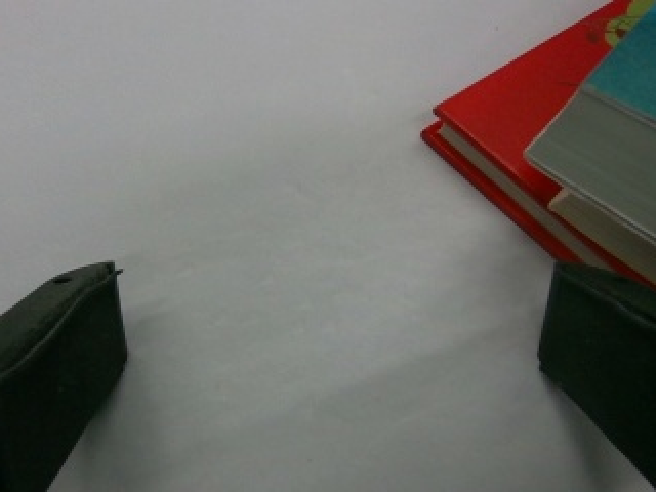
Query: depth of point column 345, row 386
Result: 4 in, roughly.
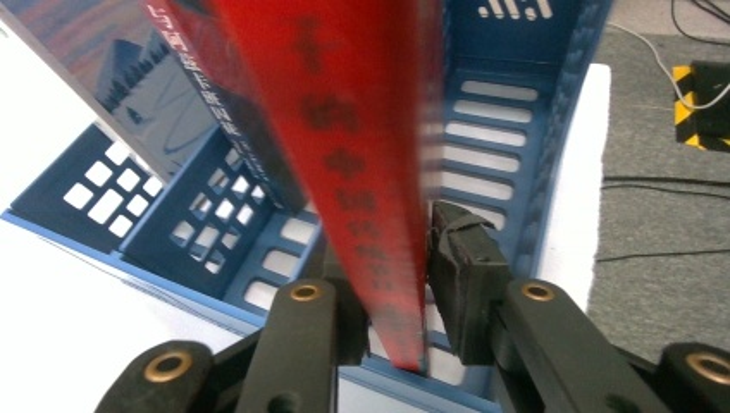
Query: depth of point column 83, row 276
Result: 11 in, roughly.
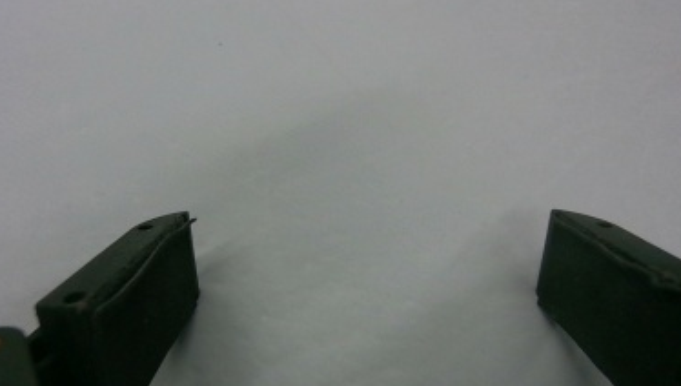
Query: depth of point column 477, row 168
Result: 5 in, roughly.
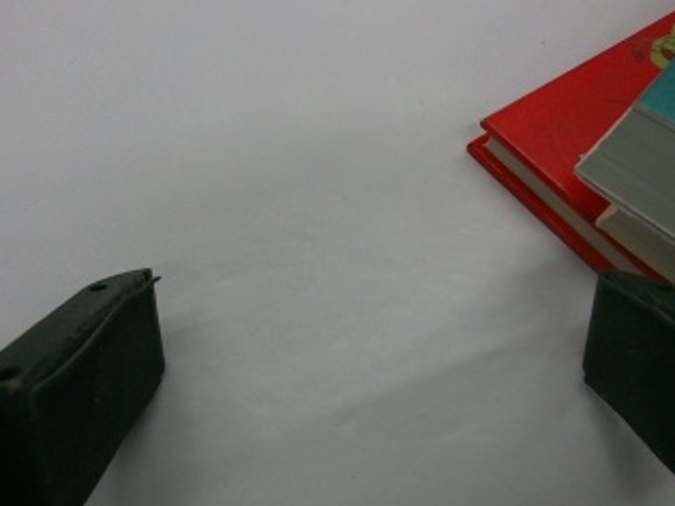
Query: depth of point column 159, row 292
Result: 4 in, roughly.
